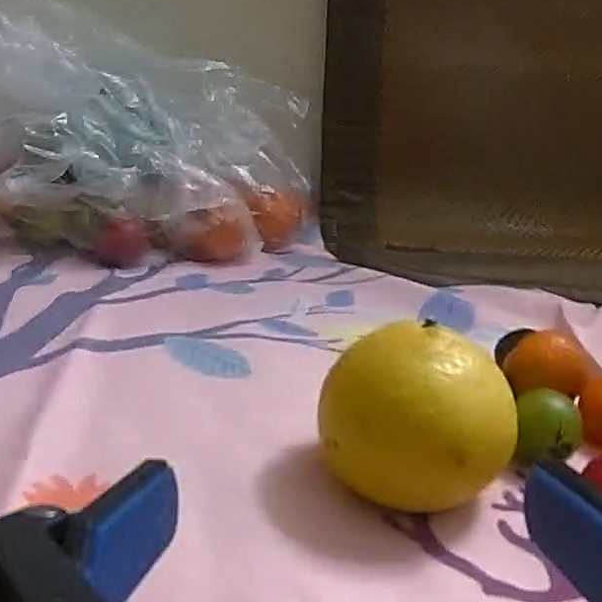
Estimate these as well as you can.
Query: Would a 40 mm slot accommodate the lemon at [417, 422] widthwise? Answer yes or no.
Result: No
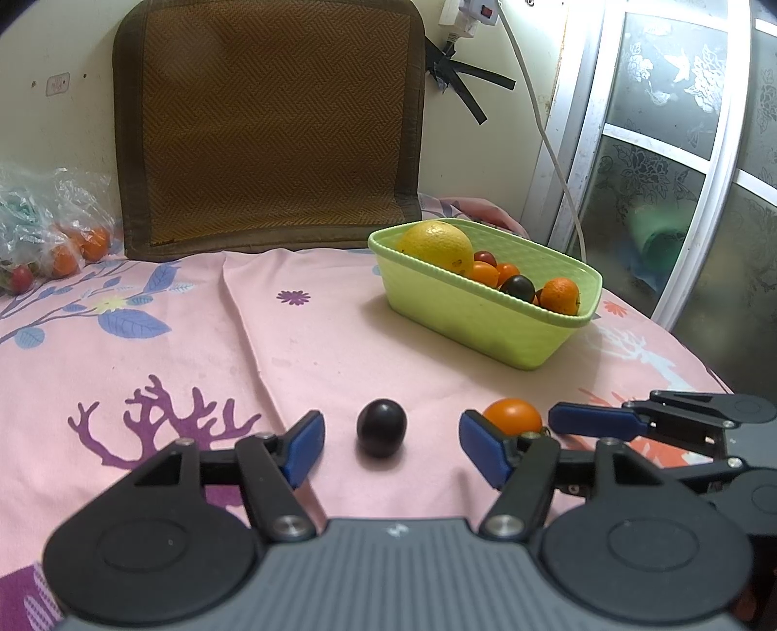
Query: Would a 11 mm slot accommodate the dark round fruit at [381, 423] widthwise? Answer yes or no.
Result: No
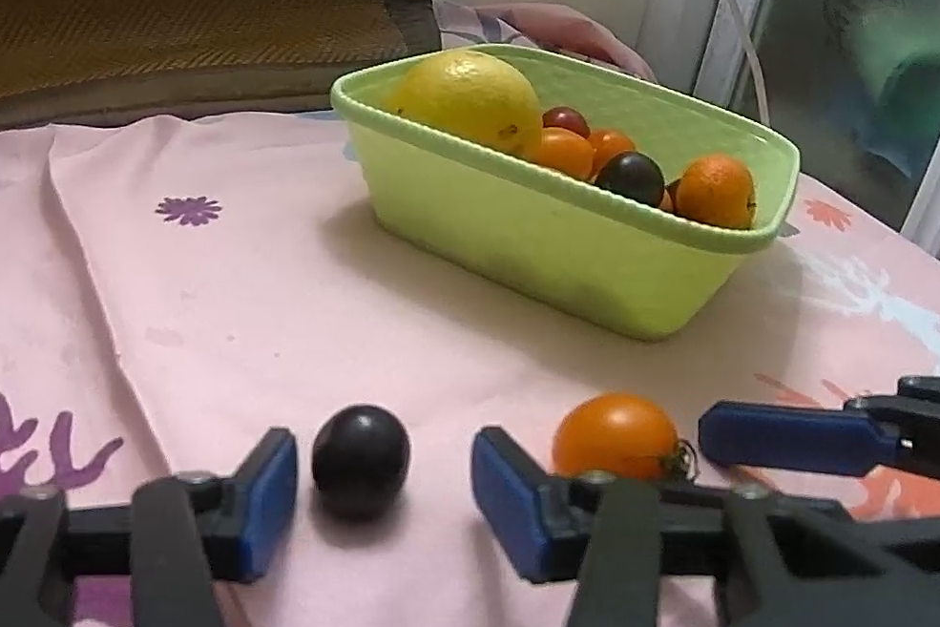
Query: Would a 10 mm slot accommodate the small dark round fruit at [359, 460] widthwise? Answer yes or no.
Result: No
